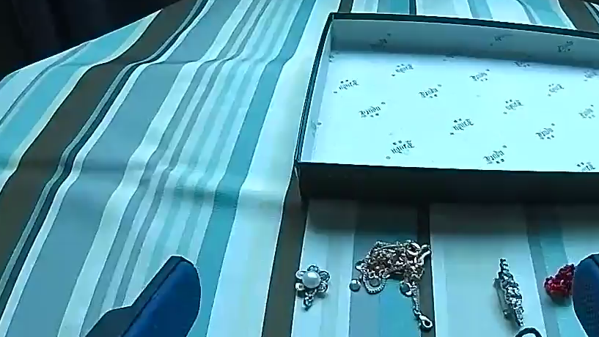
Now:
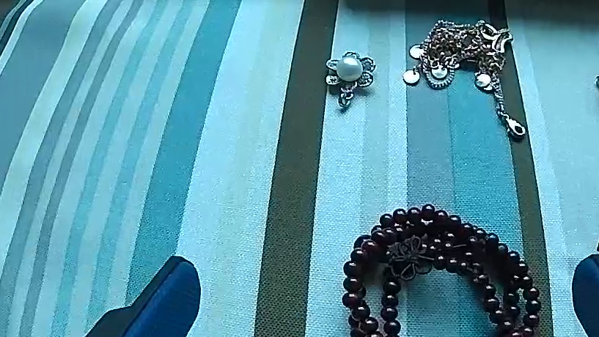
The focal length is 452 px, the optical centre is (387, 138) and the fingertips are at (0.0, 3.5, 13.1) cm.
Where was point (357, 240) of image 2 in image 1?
out of view
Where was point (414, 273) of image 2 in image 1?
out of view
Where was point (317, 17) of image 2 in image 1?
[290, 234]
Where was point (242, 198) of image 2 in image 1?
out of view
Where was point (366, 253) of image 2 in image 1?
out of view
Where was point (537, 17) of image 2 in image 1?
[455, 231]
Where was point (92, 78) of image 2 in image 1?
[124, 265]
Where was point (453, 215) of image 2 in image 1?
out of view
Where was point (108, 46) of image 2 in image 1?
[135, 240]
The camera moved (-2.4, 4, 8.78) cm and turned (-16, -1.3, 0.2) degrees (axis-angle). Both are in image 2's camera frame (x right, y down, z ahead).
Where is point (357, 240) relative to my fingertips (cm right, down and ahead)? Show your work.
In image 1: out of view, so can't triangulate
Estimated depth ≈ 14.5 cm
Right of the camera = (x − centre x) × depth ÷ focal length = (357 − 387) × 14.5 ÷ 452 = -1.0 cm
Down from the camera = (y − centre y) × depth ÷ focal length = (240 − 138) × 14.5 ÷ 452 = 3.3 cm
From the fingertips = (right, down, depth) − fingertips = (-1.0, 3.3, 14.5) − (0.0, 3.5, 13.1) = (-1.0, -0.2, 1.4) cm
Would the fingertips close on that exact spot? maybe
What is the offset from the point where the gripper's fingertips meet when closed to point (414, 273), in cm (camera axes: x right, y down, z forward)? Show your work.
In image 1: out of view, so can't triangulate
Estimated depth ≈ 13.6 cm
Right of the camera = (x − centre x) × depth ÷ focal length = (414 − 387) × 13.6 ÷ 452 = 0.8 cm
Down from the camera = (y − centre y) × depth ÷ focal length = (273 − 138) × 13.6 ÷ 452 = 4.1 cm
From the fingertips = (right, down, depth) − fingertips = (0.8, 4.1, 13.6) − (0.0, 3.5, 13.1) = (0.8, 0.6, 0.5) cm
Would the fingertips close on that exact spot? yes
